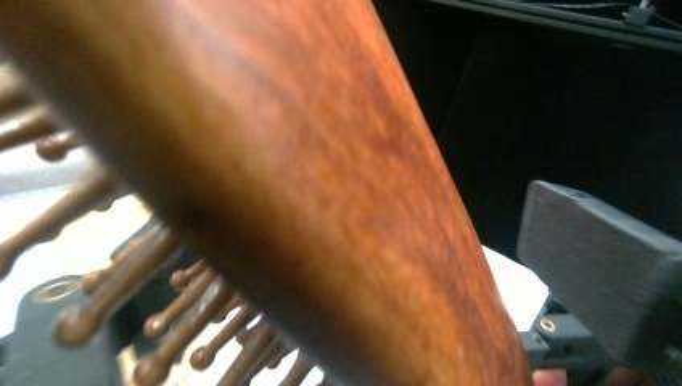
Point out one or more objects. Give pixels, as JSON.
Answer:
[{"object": "brush", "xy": [306, 177]}]

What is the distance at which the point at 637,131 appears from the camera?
101.1cm

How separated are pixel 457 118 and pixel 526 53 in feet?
0.87

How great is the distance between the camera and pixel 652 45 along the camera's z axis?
91.3 cm

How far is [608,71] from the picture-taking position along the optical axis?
0.98 meters

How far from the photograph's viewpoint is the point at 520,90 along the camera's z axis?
106.4cm

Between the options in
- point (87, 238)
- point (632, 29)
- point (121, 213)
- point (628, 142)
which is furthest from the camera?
point (628, 142)

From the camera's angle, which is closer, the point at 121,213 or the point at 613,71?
the point at 121,213

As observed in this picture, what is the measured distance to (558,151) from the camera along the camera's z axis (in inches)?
43.09

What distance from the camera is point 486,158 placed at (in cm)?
116.7

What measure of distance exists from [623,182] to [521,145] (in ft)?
1.05

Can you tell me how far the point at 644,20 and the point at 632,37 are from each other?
1.76 inches

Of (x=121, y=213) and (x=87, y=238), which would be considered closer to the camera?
(x=87, y=238)

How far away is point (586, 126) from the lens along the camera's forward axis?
41.14 inches

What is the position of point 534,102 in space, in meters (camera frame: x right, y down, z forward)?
(0.594, -0.279, 1.064)

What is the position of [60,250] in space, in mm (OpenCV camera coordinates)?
(-259, 53, 319)

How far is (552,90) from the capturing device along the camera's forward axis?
3.408 feet

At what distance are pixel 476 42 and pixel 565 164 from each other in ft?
1.56
